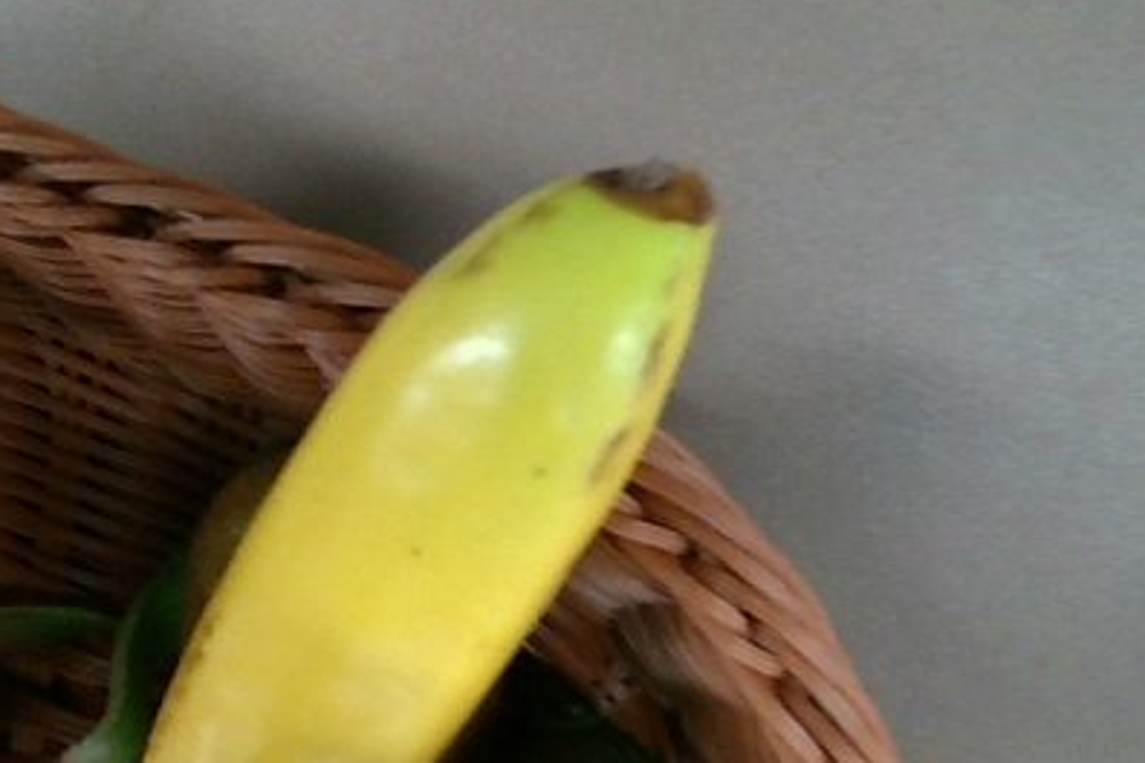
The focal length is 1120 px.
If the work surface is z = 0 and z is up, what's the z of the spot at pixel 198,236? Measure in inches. 2.6 inches
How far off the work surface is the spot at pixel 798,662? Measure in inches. 2.6 inches
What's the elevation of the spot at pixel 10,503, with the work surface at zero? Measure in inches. 0.6 inches
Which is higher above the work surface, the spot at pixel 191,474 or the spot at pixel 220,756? the spot at pixel 220,756
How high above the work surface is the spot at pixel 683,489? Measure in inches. 2.6 inches
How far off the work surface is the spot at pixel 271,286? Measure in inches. 2.5 inches
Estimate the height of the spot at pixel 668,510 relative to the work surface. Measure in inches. 2.6 inches
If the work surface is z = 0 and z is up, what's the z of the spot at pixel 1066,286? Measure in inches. 0.0 inches
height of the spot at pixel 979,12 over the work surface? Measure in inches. 0.0 inches
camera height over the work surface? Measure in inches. 8.9 inches
